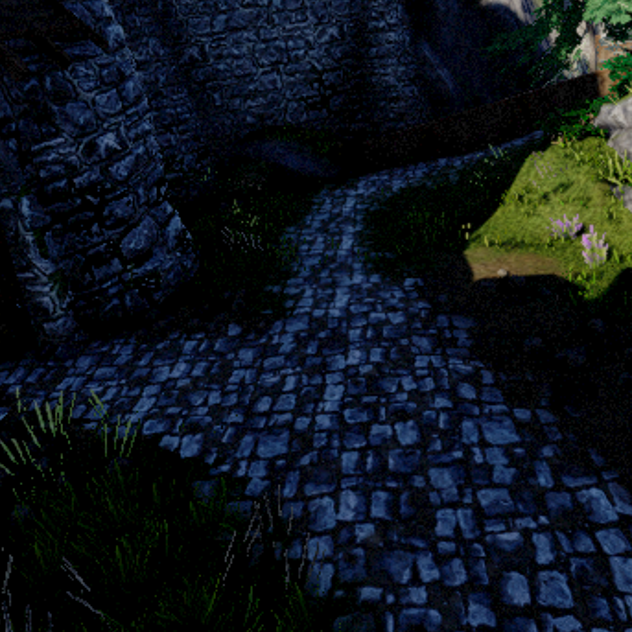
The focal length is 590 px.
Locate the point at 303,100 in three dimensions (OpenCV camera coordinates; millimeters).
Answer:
(-462, -7489, 19387)

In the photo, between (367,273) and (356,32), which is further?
(356,32)

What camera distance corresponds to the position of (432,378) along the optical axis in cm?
844

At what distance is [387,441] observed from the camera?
297 inches

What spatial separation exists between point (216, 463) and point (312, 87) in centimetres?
1516

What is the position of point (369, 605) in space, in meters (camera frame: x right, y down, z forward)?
(0.47, 2.51, 5.85)

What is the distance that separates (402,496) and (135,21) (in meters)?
14.9

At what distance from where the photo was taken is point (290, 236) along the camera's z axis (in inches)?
551

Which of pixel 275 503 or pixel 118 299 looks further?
pixel 118 299

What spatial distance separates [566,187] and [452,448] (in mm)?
7773

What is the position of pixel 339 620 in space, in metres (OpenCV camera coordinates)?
(0.20, 2.61, 5.80)

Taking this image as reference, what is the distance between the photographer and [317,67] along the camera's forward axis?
62.6 ft

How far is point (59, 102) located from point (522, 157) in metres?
10.6

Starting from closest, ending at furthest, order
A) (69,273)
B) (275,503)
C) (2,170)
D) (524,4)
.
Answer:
(275,503) < (2,170) < (69,273) < (524,4)

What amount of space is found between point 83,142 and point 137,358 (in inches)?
151

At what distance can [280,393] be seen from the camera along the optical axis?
342 inches

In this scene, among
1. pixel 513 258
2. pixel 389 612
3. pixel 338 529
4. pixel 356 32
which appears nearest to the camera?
pixel 389 612

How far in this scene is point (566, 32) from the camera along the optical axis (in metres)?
17.5

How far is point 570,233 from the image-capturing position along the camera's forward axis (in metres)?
11.6

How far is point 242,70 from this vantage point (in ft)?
59.3

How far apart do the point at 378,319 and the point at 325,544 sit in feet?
14.1

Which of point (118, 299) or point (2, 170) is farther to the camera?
point (118, 299)

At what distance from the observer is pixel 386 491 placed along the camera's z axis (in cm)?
690
